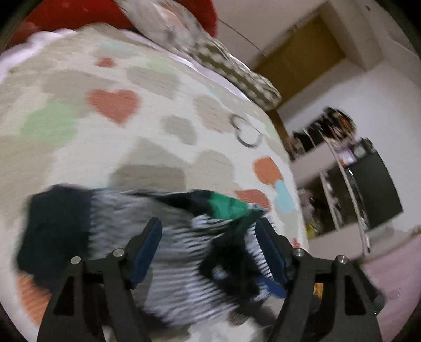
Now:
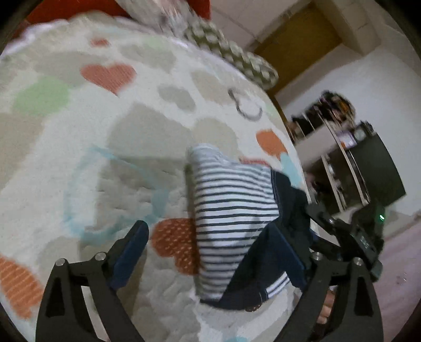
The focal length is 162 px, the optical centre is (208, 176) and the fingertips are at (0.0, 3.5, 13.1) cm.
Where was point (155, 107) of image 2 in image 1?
[157, 141]
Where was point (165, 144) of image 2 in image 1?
[166, 182]
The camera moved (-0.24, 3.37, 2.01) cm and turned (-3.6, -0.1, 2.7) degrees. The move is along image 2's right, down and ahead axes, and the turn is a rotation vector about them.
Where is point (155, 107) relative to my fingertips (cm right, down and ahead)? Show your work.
In image 1: (157, 141)
Lens distortion: too large to triangulate
Depth ≈ 19.9 cm
Right of the camera ≈ -7.3 cm
Down from the camera ≈ -9.5 cm
From the fingertips = (right, down, depth) - fingertips = (-7.3, -9.5, 19.9) - (0.0, 3.5, 13.1) = (-7.3, -13.0, 6.8) cm
If I closed now, would that point be between the fingertips? no
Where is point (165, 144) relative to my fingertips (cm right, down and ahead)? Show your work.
In image 1: (166, 182)
Lens distortion: small
Without the rotation = (166, 182) rotated by (3.6, 0.1, -2.7) degrees = (166, 174)
Shift in y = 174 - 144 = 30 px
Pixels from centre = 174 - 176 = -2 px
Depth = (focal length · move down - pixels from centre · move ahead) / shift = (162 · 3.37 - (-2) · 2.01) / 30 = (545.94 - (-4.02)) / 30 = 549.96 / 30 = 18.3 cm
Right of the camera ≈ -5.1 cm
Down from the camera ≈ -3.8 cm
From the fingertips = (right, down, depth) - fingertips = (-5.1, -3.8, 18.3) - (0.0, 3.5, 13.1) = (-5.1, -7.3, 5.2) cm
If I closed now, would that point be between the fingertips? no
